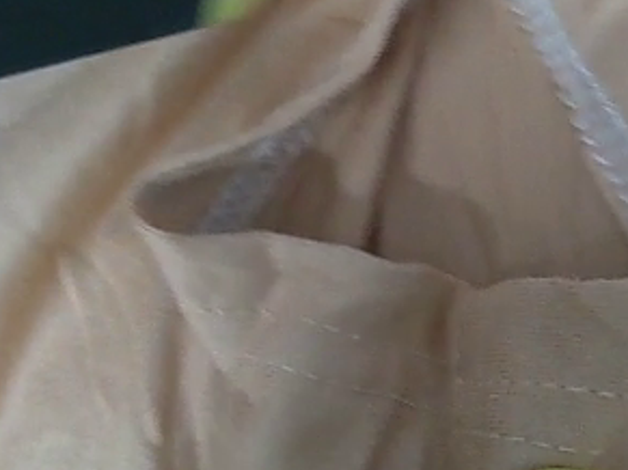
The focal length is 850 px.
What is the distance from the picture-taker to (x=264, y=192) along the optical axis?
12.3 cm

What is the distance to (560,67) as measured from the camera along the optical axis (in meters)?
0.11

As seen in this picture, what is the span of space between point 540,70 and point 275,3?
41 mm

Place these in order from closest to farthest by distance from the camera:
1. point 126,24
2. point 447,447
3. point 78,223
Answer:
1. point 126,24
2. point 447,447
3. point 78,223

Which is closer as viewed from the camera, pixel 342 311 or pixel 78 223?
pixel 342 311

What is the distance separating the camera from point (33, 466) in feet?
0.42

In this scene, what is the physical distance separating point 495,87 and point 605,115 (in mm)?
16

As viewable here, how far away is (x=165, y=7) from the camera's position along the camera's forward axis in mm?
84

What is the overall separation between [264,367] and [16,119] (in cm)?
6.6

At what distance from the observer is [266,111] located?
0.12 meters

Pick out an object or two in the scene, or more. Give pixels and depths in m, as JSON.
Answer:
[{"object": "t-shirt", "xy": [372, 393], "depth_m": 0.105}]

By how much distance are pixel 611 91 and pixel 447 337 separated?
3.9 cm

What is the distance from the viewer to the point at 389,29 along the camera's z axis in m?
0.12

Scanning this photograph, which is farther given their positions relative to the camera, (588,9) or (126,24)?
(588,9)

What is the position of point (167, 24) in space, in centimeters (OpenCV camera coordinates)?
(-1.5, -2.1, 8.5)

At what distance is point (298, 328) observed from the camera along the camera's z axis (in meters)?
0.11

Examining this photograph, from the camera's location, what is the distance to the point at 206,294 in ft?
0.37

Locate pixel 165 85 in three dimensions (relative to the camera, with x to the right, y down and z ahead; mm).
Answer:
(-23, -23, 129)
